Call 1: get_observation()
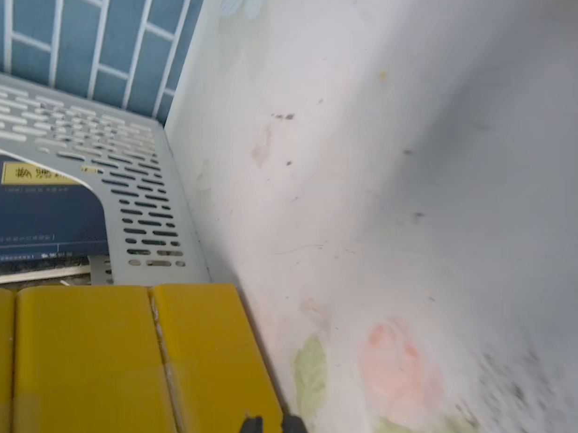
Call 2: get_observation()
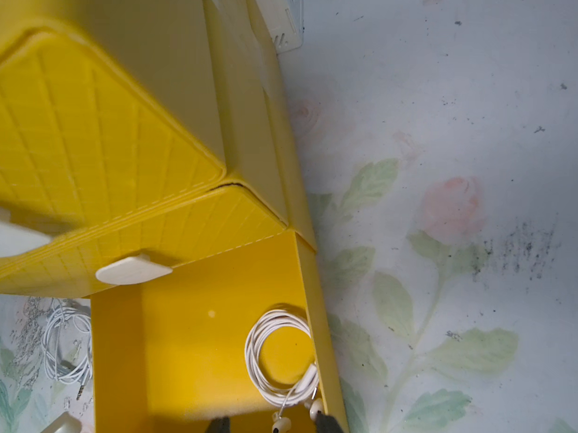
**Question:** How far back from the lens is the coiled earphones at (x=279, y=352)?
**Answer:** 9.8 in

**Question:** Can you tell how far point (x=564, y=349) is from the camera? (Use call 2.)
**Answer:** 8.0 in

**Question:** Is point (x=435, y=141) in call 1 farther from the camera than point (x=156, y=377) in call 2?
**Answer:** No

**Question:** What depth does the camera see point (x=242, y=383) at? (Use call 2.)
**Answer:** 9.9 in

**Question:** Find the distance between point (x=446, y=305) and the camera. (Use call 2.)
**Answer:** 9.0 in

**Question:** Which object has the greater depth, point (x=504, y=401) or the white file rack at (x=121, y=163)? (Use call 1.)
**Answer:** The white file rack at (x=121, y=163)

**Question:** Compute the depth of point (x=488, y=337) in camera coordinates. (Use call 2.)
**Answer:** 8.5 in

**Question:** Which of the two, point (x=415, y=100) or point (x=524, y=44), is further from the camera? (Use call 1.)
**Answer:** Point (x=415, y=100)

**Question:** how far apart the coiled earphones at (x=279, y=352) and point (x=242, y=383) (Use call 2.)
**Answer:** 1.6 in

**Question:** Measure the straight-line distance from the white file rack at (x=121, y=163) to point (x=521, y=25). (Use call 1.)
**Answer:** 13.9 in

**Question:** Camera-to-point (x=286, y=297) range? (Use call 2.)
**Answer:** 10.3 in

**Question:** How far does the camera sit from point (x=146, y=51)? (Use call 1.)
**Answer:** 15.9 in

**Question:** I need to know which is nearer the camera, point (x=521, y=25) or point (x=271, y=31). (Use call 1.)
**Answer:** Point (x=521, y=25)

